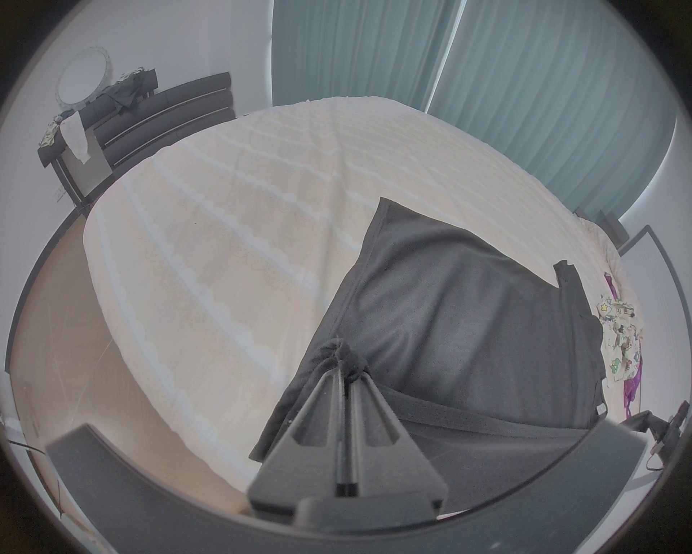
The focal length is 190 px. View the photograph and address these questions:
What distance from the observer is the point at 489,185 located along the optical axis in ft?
1.288

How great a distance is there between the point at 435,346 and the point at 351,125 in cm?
56.3

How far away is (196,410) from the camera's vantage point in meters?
0.105

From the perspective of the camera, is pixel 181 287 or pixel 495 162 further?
pixel 495 162

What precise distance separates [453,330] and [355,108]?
825 millimetres

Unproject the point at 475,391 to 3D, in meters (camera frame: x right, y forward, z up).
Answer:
(0.121, 0.134, -0.106)

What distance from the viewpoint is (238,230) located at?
196 millimetres

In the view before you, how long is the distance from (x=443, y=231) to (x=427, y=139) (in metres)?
0.481

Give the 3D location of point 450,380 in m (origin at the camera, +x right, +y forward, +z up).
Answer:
(0.092, 0.138, -0.090)

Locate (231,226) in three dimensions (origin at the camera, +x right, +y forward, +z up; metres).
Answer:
(-0.135, 0.197, 0.059)

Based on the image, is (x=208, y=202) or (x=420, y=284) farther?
(x=208, y=202)

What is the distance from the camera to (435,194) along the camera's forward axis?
11.75 inches

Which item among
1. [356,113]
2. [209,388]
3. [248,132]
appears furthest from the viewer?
[356,113]

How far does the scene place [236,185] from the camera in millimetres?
238

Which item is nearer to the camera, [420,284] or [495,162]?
[420,284]

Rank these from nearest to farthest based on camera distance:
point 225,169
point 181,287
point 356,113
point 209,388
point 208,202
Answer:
point 209,388 → point 181,287 → point 208,202 → point 225,169 → point 356,113

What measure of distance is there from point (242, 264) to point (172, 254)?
0.311 feet

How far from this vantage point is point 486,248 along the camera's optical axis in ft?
0.764

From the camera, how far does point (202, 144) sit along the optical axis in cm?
29.4

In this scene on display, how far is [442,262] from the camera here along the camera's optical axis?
208mm

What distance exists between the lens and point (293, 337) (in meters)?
0.148

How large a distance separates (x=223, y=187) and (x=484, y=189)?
551 mm
